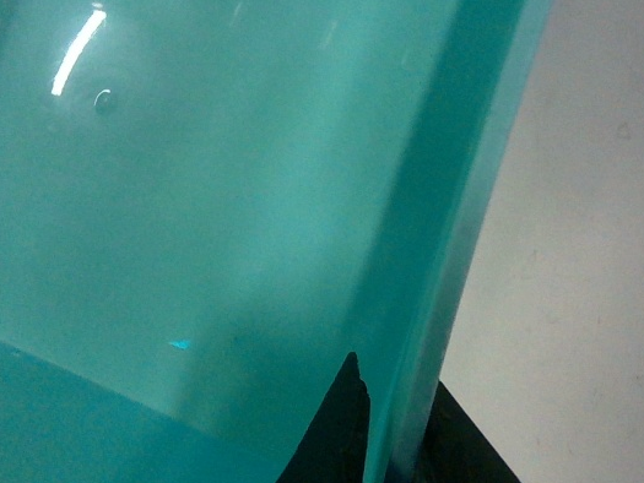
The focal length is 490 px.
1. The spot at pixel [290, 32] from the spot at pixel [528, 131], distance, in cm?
~9.7 cm.
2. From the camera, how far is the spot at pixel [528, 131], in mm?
~176 mm.
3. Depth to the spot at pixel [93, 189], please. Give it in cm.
~20.2 cm.
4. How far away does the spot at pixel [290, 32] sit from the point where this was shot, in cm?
~19.2 cm.
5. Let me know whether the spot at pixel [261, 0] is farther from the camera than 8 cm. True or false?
True.
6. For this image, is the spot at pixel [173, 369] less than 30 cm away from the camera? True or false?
True.
